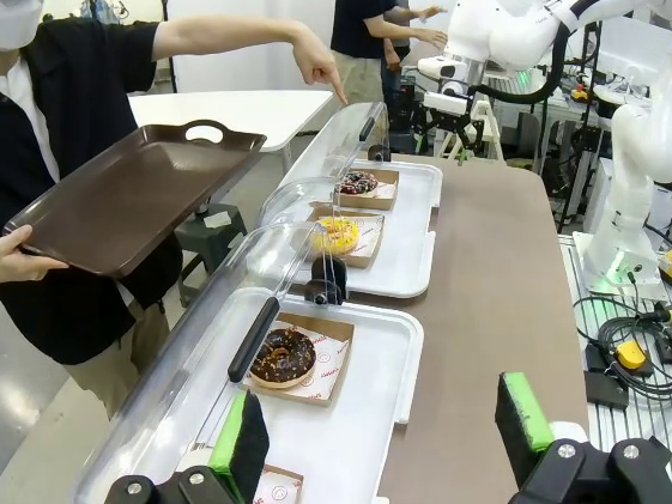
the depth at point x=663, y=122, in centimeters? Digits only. 63
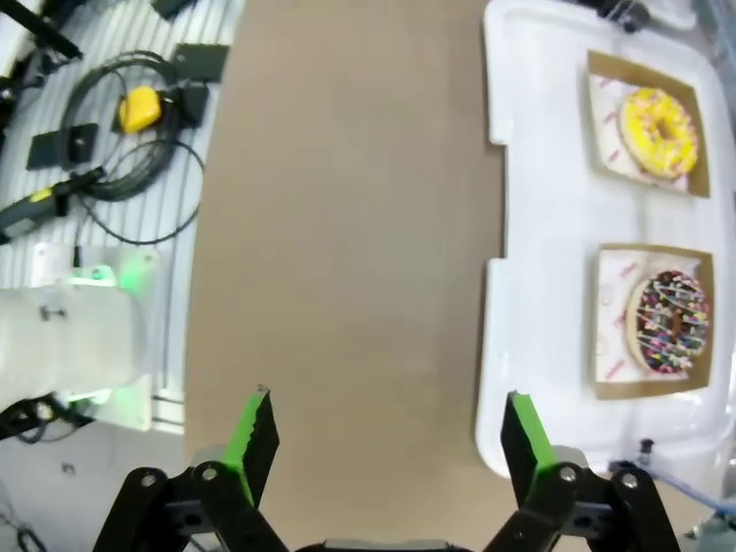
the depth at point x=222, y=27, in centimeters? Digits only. 51
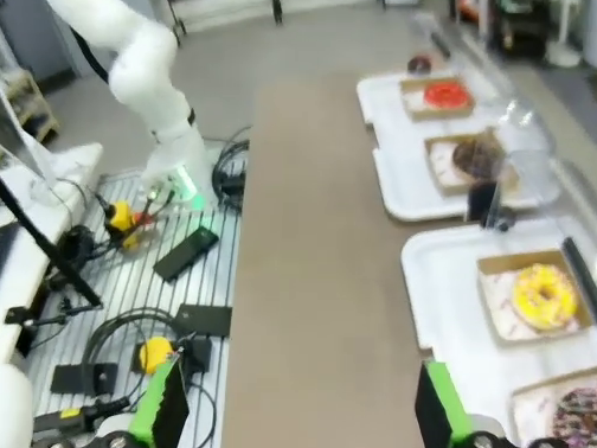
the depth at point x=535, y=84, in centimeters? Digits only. 247
